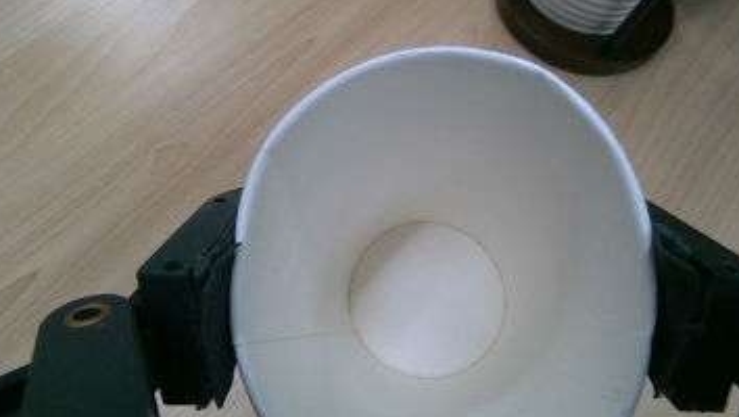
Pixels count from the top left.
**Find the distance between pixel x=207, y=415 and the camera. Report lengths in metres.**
approx. 0.178 metres

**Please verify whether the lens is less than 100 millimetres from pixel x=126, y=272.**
no

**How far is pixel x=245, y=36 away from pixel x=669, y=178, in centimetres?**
approx. 24.1 centimetres

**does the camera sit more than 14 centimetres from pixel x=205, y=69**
yes

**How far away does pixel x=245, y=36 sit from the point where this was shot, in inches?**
approx. 9.9 inches

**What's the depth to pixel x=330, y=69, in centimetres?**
approx. 24.7 centimetres

